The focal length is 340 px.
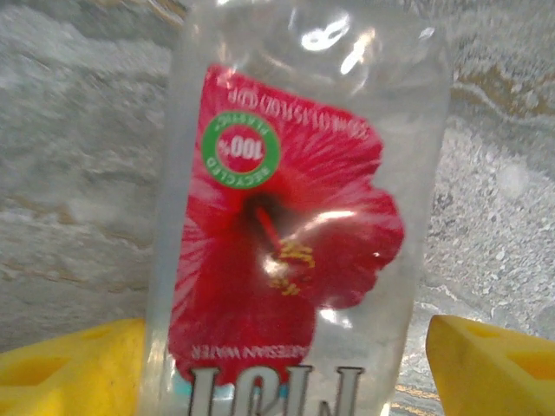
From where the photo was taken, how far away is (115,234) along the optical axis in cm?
10.9

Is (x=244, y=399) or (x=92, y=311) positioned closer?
(x=244, y=399)

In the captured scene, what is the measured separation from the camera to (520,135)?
118mm

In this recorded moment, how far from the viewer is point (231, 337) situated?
6.1 cm

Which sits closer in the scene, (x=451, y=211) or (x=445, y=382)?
(x=445, y=382)

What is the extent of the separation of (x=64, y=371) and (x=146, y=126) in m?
0.07

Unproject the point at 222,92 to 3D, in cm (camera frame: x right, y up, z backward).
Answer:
(-1.0, 2.0, -5.8)

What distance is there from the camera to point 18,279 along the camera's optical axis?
10.8 centimetres

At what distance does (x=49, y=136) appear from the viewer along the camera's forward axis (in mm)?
106

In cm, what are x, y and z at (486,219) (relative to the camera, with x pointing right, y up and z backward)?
(7.2, -0.4, -11.9)

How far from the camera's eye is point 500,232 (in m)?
0.12

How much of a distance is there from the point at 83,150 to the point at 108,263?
0.04 m

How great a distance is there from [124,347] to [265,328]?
4.1cm

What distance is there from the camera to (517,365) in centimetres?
6.3

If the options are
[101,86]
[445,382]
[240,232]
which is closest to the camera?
[240,232]

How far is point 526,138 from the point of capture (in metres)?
0.12

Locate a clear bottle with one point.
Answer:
(295,217)
